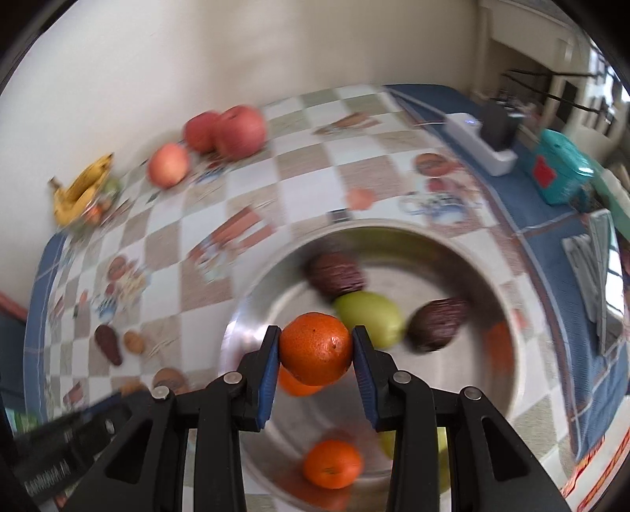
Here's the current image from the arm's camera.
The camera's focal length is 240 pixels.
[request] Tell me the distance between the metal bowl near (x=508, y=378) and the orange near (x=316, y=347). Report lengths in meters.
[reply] I'd say 0.154 meters.
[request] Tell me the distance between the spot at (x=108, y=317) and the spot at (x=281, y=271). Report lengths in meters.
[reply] I'd say 0.268 meters.
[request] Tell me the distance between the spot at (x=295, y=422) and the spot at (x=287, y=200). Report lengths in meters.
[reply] I'd say 0.216 meters.
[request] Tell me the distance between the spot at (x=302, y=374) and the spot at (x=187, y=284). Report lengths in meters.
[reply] I'd say 0.189 meters.
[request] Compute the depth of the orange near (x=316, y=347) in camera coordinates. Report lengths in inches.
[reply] About 4.1 inches.
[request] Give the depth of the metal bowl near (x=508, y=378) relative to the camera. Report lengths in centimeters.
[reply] It's roughly 12.4 centimeters from the lens.
